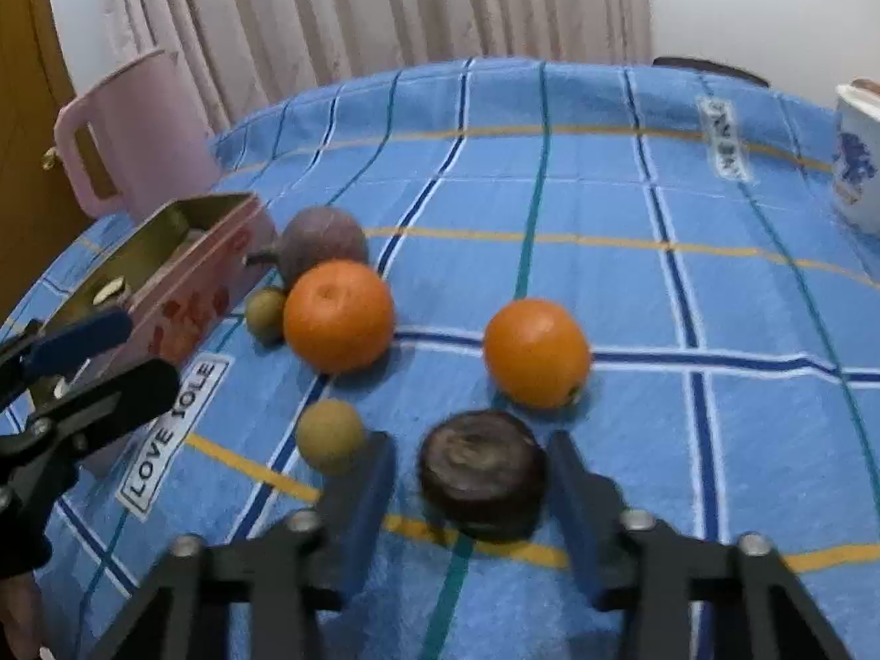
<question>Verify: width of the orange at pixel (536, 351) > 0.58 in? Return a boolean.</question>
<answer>true</answer>
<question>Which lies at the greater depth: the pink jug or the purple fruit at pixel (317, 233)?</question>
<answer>the pink jug</answer>
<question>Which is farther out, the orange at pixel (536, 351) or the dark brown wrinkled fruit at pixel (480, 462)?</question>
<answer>the orange</answer>
